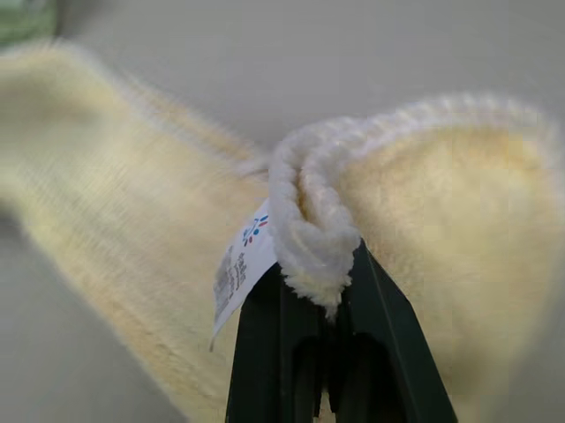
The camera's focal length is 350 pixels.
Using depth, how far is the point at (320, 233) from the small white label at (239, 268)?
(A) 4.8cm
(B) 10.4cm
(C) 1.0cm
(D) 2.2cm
(D)
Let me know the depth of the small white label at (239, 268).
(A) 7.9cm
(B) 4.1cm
(A)
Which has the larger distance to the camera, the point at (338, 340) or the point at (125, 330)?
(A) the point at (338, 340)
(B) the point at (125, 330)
(B)
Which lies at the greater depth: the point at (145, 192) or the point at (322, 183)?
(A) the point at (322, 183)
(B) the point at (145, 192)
(B)
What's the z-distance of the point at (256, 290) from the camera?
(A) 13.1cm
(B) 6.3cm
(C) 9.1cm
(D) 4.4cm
(B)
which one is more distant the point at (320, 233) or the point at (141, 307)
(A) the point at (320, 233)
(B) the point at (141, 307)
(B)
